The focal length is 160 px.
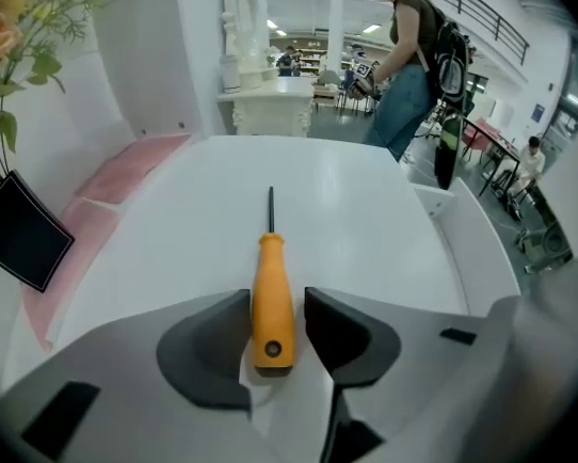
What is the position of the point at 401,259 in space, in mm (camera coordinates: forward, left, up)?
(138, -107, -29)

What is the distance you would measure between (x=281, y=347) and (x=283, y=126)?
0.856 meters

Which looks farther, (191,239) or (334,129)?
(334,129)

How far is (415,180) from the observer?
150.6 cm

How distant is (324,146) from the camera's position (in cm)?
25.4

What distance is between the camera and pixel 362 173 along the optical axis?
0.698ft

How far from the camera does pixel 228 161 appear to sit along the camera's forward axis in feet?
0.712

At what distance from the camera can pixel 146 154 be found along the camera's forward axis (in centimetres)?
22.0

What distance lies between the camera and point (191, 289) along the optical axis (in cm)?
11.4

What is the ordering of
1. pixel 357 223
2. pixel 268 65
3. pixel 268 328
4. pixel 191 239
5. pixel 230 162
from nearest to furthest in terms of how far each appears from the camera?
1. pixel 268 328
2. pixel 191 239
3. pixel 357 223
4. pixel 230 162
5. pixel 268 65

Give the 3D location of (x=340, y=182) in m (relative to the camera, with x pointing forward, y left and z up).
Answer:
(0.197, -0.067, 0.062)

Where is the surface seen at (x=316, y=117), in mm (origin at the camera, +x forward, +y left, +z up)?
(2405, -508, 1977)

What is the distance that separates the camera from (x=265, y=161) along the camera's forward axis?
21.9 cm

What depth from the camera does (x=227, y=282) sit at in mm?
120

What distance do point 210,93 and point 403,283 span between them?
90.5 centimetres

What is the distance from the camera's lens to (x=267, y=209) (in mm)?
165

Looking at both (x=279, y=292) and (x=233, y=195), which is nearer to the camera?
(x=279, y=292)

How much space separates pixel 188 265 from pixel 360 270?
0.149m

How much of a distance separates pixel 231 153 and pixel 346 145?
20.3cm

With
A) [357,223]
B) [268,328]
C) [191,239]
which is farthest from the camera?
[357,223]

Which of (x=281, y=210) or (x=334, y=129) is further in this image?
(x=334, y=129)

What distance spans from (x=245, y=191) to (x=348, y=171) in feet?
0.477

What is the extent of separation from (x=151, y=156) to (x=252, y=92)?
0.647m
